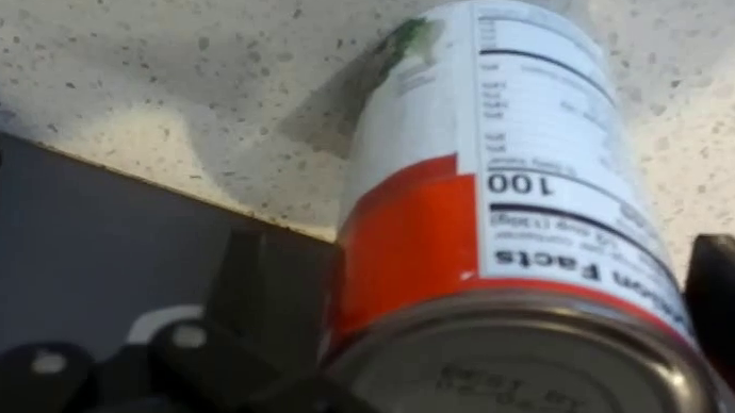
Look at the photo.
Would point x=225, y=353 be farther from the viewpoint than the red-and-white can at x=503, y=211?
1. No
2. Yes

1. No

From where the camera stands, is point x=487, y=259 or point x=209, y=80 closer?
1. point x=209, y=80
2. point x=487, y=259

2. point x=487, y=259

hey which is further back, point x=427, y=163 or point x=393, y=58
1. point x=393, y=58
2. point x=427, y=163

1. point x=393, y=58

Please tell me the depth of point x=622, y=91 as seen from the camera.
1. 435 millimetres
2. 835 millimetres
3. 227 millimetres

3. 227 millimetres

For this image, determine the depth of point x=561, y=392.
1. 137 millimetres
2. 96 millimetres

1. 137 millimetres

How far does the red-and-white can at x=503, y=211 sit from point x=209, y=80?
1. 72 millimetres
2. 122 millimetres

2. 122 millimetres

